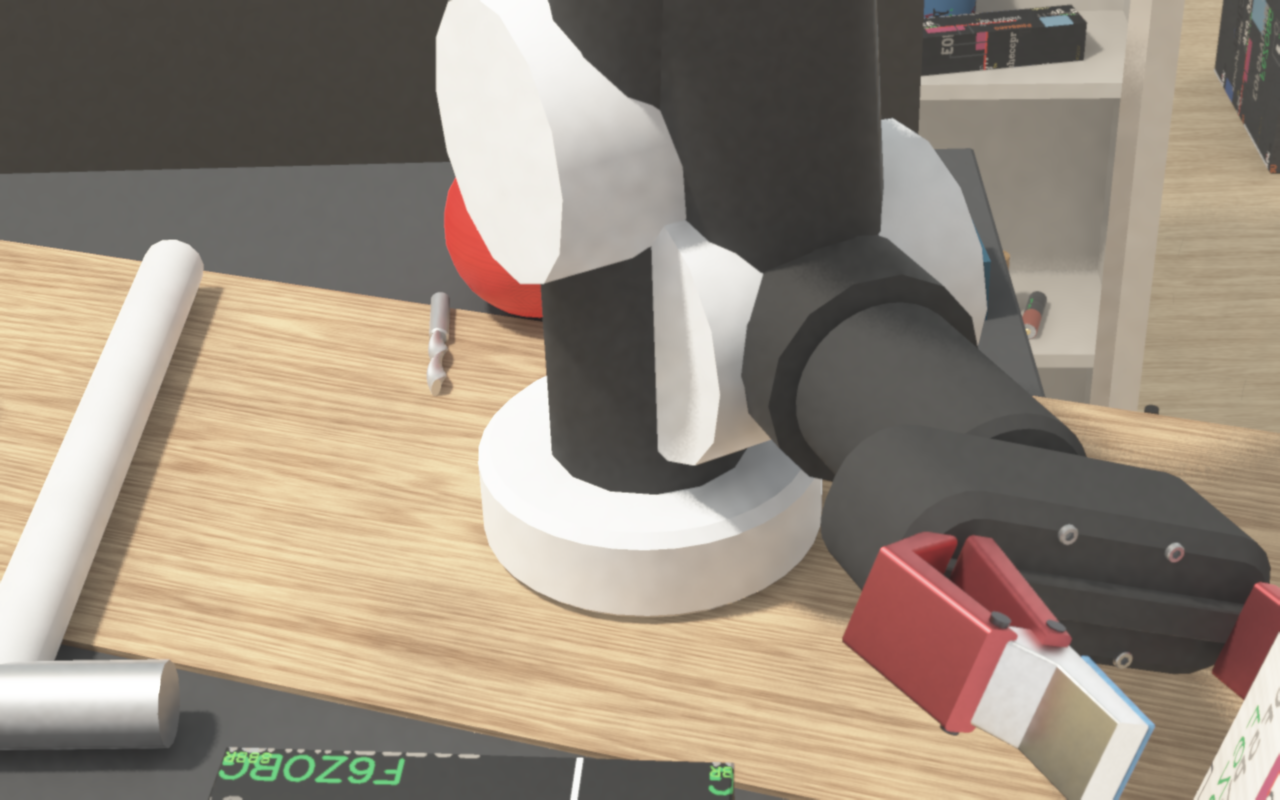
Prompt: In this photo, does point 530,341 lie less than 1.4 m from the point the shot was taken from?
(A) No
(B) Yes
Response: (B) Yes

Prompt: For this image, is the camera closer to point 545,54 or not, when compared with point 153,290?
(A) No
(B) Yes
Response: (B) Yes

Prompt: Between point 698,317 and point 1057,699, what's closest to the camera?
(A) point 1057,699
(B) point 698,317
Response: (A) point 1057,699

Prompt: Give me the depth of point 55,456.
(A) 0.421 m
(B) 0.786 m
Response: (B) 0.786 m

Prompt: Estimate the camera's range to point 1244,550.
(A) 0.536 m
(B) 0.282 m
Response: (A) 0.536 m

